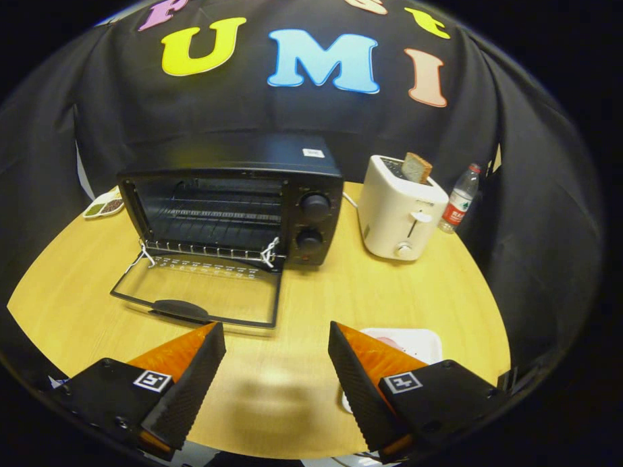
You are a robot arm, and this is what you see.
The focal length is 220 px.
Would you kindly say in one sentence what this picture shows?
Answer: It shows a gripper's view of a wooden table with an open black toaster oven, a white toaster and a bottle in front of a black cloth backdrop with colorful letters.
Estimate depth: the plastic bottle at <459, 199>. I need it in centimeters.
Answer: ~47.8cm
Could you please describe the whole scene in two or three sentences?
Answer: A black toaster oven with its door open stands on a light wooden table, next to a white toaster with a slice of bread sticking out and a plastic bottle. Black fabric with colorful letters hangs behind them. Two black and orange gripper fingers reach in from the bottom, near a pale tray on the right.
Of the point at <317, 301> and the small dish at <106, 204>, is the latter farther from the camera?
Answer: Yes
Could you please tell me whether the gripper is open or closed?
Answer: The gripper is open.
